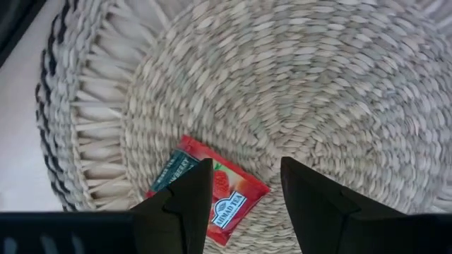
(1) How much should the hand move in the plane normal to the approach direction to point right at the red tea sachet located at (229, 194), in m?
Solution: The gripper should go 0.008 metres to the left and 0.049 metres down.
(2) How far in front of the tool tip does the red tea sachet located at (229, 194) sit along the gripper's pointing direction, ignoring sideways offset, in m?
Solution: Looks like 0.048 metres.
